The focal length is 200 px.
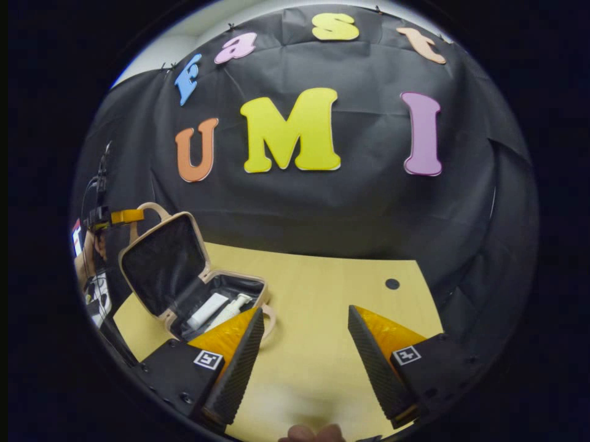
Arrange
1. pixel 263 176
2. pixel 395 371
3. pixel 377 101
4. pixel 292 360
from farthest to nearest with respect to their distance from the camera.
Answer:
pixel 263 176 > pixel 377 101 > pixel 292 360 > pixel 395 371

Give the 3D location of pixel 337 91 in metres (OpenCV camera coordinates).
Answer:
(0.130, -0.485, 0.524)

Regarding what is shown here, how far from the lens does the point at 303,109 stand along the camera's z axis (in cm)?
58.4

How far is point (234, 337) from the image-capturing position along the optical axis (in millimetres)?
96

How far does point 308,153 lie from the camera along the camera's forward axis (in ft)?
2.128

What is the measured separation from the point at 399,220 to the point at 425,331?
44.0cm

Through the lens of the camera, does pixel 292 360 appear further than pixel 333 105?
No

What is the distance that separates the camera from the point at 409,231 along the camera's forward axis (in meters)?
0.665

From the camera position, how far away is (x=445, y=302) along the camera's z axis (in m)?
0.757

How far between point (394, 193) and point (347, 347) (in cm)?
55.2

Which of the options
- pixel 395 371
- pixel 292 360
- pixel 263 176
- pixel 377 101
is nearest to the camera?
pixel 395 371

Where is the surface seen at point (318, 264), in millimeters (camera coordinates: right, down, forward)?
(86, 180, 731)

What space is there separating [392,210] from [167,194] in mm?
943

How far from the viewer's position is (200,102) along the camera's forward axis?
2.099ft

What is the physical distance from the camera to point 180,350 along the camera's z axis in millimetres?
66

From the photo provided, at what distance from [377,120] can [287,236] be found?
0.595m

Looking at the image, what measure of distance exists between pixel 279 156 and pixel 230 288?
532mm

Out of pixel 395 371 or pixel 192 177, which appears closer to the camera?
pixel 395 371

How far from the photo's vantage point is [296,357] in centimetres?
35.8

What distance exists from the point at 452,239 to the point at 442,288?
1.039 ft

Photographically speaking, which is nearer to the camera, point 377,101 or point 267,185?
point 377,101

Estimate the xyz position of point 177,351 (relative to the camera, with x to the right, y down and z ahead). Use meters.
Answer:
(-0.058, 0.069, 0.065)

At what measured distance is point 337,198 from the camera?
27.08 inches
